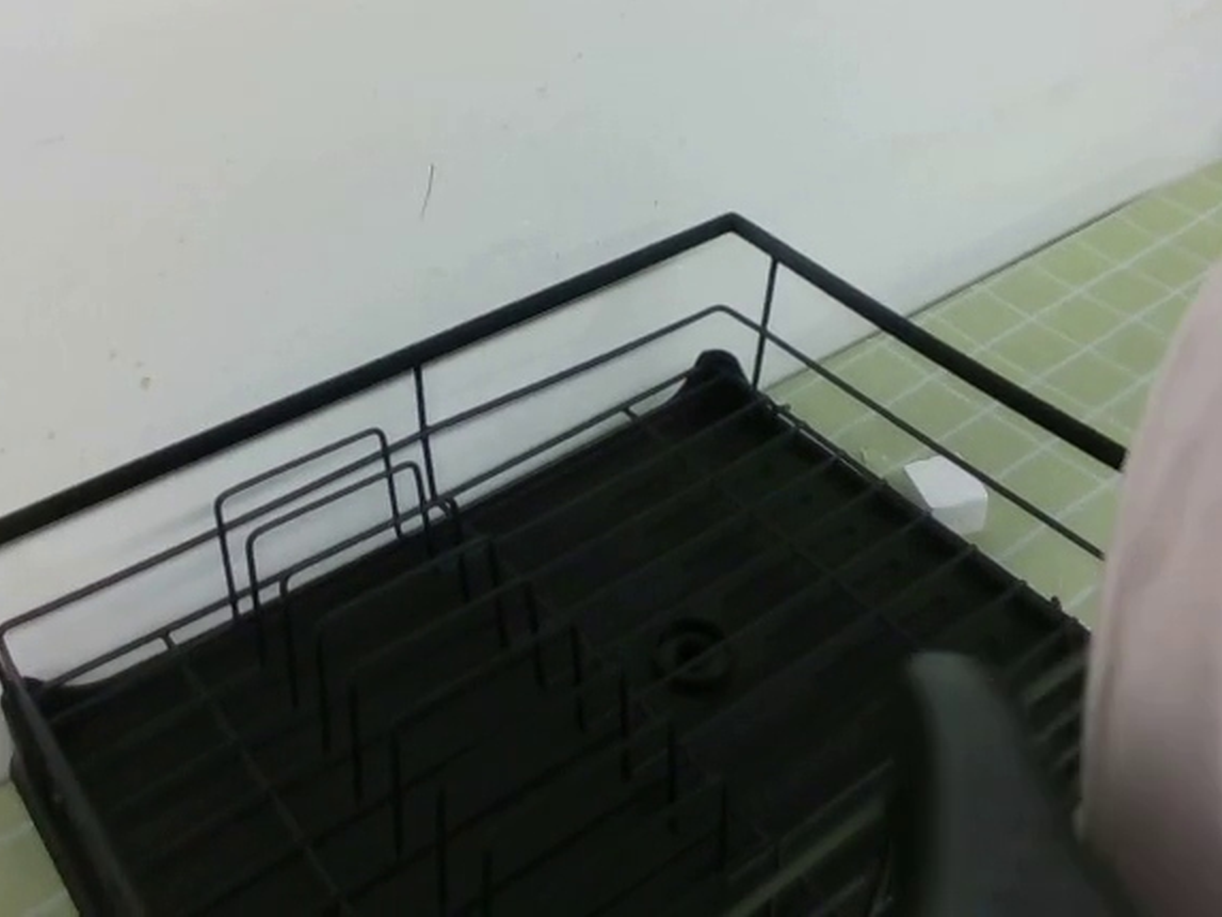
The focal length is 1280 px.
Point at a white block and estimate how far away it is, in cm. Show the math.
Position in the image: (937, 485)
Edges: (908, 466), (984, 517)
Size in the image = √((984 − 908)² + (517 − 466)²) = 92 px
True size ≈ 4.6 cm
Depth = focal length × true size ÷ size in the image = 1280 × 4.6 ÷ 92 = 64.0 cm
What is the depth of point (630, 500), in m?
0.692
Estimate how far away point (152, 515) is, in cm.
58.9
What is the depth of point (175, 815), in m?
0.547
